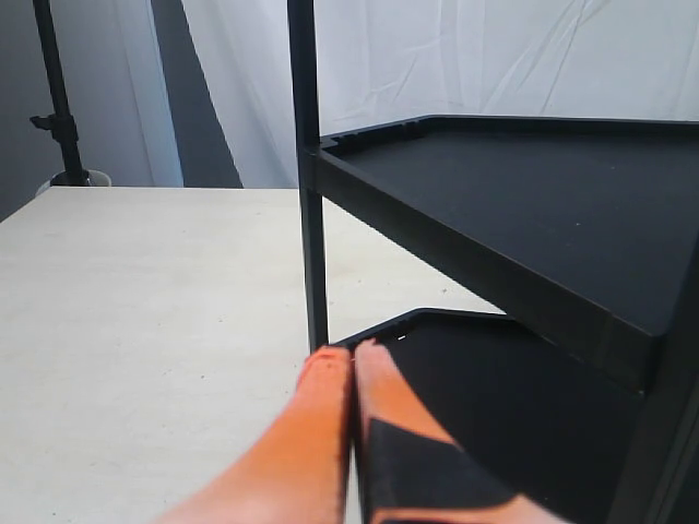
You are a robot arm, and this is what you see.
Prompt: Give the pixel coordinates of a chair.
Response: The camera can't see the chair from here.

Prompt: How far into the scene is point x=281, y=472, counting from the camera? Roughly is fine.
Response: Approximately 69 millimetres.

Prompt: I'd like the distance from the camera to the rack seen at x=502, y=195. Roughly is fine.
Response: Looks like 274 millimetres.

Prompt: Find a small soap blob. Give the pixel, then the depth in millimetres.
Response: I can't see the small soap blob here.

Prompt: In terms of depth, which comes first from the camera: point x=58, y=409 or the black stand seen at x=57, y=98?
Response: Point x=58, y=409 is nearer the lens.

